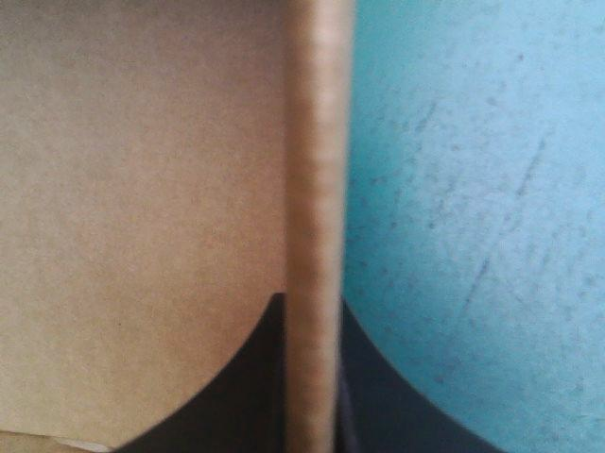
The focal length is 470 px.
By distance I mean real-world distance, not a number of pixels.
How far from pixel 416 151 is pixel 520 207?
4.7 centimetres

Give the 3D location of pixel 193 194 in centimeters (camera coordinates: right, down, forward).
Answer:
(-3.4, -0.3, 14.7)

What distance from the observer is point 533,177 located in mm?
189

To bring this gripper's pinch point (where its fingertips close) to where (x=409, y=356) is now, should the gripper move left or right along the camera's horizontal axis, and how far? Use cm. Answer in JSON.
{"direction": "right", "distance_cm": 4.2}

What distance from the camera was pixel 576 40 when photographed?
0.193 metres

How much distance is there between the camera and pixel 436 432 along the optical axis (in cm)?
6.4

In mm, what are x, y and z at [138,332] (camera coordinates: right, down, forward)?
(-56, 44, 161)

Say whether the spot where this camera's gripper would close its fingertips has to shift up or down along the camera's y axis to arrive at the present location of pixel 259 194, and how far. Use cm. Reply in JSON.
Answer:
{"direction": "up", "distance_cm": 3.5}

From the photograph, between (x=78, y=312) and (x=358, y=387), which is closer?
(x=358, y=387)

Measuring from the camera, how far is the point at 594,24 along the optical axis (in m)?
0.191

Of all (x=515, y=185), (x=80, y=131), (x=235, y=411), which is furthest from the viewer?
(x=515, y=185)

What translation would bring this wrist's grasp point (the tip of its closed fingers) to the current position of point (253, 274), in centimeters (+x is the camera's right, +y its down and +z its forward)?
(-1.7, -0.9, 3.0)

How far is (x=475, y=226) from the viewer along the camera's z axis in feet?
0.626

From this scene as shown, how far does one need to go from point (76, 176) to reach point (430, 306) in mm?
140

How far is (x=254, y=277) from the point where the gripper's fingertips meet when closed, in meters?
0.036

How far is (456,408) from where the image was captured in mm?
182

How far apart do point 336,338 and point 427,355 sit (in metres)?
0.108

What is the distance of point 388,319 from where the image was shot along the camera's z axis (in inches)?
7.63

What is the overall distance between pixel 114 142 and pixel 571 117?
0.172 metres

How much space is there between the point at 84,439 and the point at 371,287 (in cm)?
12.4

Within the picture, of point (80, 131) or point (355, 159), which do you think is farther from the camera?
point (355, 159)

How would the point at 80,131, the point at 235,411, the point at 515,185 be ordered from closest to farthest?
the point at 235,411
the point at 80,131
the point at 515,185

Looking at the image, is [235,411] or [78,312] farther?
[78,312]

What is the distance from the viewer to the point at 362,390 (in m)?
0.076

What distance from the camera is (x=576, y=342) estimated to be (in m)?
0.175

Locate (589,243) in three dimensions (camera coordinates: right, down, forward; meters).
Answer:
(0.109, 0.015, 0.179)

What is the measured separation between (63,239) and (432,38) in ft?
0.560
